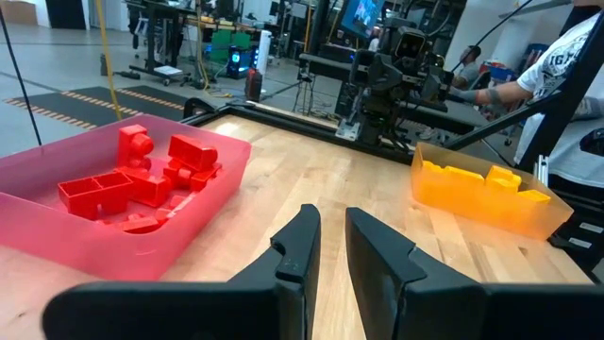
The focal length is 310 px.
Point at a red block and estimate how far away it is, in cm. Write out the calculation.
Location: (198, 156)
Endpoints: (169, 143), (212, 163)
Size in the image = √((212 - 169)² + (163 - 143)²) = 47 px
Actual size ≈ 6.9 cm
Depth = focal length × actual size / size in the image = 310 × 6.9 / 47 = 45.5 cm
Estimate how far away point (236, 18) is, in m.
4.588
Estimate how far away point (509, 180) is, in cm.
59.8
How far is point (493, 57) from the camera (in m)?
5.348
